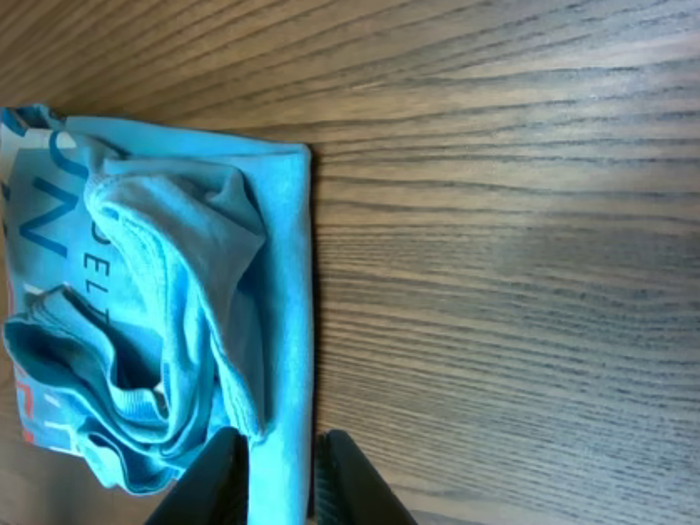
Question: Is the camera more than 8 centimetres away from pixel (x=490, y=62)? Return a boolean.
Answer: true

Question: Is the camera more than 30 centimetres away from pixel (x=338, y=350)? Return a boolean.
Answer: false

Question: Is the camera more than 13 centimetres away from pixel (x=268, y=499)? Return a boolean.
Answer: true

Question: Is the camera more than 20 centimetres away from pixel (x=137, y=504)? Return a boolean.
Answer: true

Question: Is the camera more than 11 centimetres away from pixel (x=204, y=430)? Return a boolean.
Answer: true

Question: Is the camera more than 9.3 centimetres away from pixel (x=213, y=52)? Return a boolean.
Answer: true

